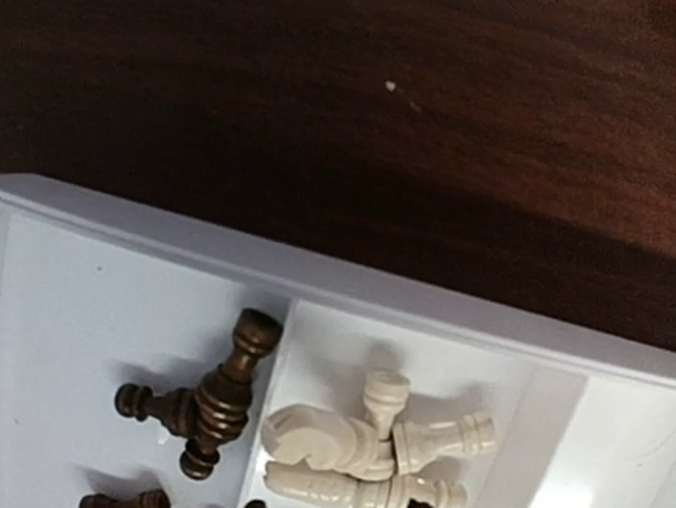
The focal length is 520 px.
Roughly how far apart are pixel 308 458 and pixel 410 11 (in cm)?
13.1

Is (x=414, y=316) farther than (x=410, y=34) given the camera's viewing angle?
No

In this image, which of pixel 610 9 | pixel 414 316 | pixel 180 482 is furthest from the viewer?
pixel 180 482

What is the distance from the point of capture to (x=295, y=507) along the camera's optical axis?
16.2cm

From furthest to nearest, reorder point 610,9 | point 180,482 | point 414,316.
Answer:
point 180,482
point 610,9
point 414,316

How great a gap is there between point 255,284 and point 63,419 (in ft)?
0.339

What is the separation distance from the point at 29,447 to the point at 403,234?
154 mm

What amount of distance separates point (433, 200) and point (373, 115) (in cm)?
3.0

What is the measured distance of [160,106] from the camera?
5.68 inches

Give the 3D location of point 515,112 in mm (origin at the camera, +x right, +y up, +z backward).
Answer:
(53, 42, -145)

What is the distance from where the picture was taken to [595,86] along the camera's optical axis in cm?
14.4

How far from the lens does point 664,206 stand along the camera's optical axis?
0.491 ft

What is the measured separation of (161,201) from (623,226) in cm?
14.6

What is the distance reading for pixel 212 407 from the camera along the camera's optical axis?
14.0 cm

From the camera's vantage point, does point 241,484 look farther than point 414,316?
Yes

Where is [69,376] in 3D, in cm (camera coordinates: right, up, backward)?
(-9.0, -4.1, -15.4)

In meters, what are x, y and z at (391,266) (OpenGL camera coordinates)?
(0.016, -0.004, -0.152)

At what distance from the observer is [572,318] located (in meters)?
0.155

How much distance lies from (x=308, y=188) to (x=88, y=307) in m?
0.080

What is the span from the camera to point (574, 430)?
0.518ft

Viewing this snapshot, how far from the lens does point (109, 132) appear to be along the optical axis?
0.477ft

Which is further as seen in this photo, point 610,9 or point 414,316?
point 610,9

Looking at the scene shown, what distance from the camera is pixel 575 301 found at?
15.4 cm
